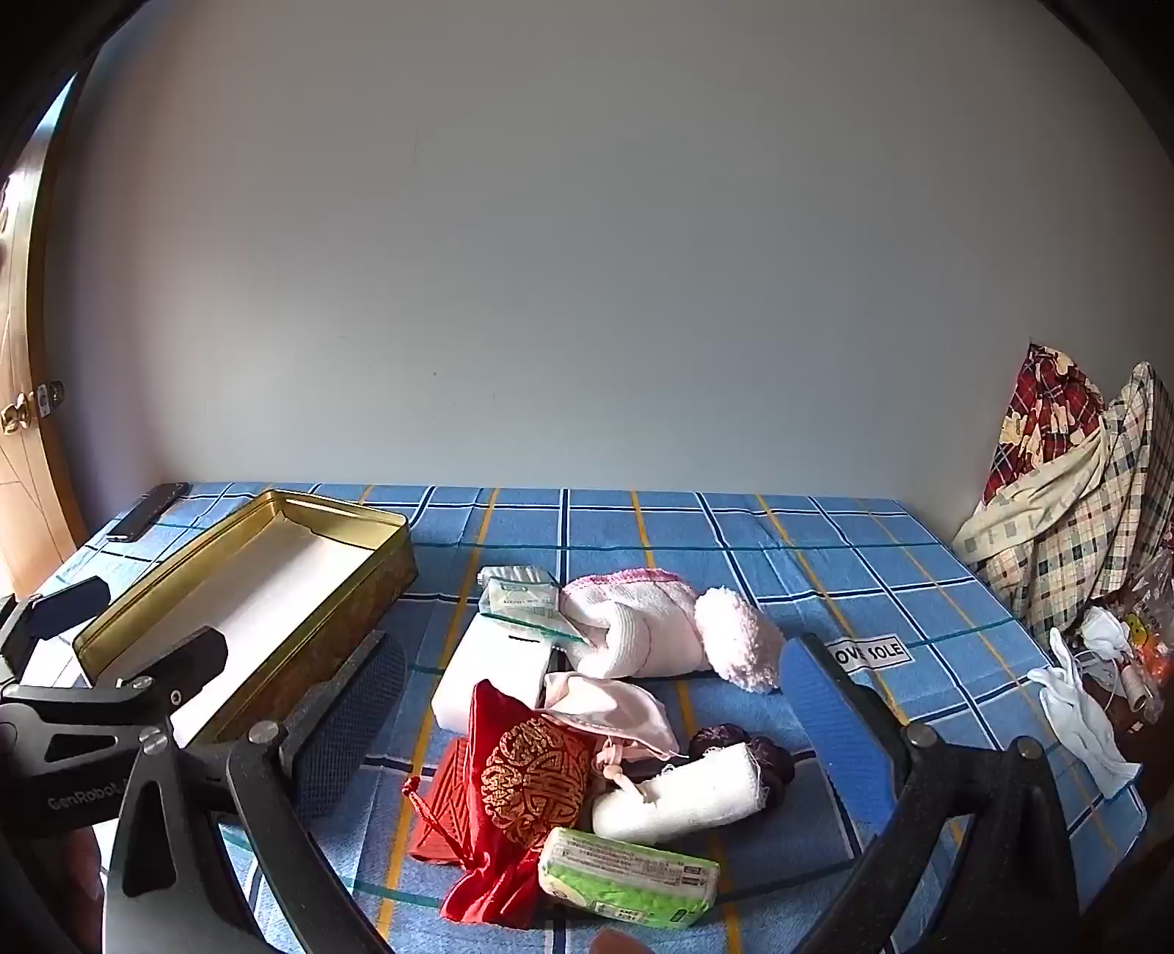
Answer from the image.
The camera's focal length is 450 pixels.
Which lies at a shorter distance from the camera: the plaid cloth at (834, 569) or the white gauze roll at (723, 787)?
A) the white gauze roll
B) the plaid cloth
A) the white gauze roll
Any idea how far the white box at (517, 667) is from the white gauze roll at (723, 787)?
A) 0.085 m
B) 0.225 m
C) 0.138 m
C) 0.138 m
